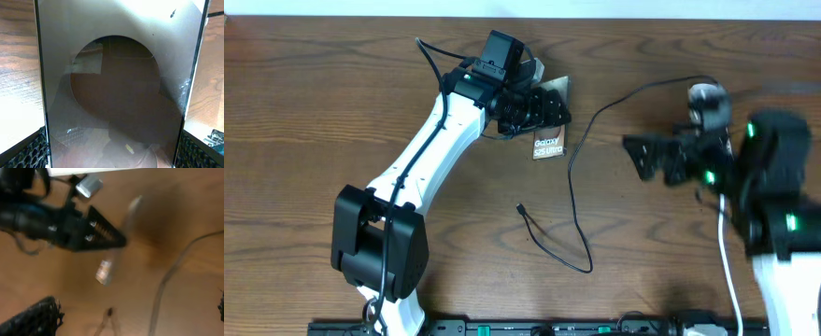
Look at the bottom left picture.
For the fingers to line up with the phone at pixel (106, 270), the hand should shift 4.6cm left.
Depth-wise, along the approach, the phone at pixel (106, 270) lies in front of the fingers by 15.4cm.
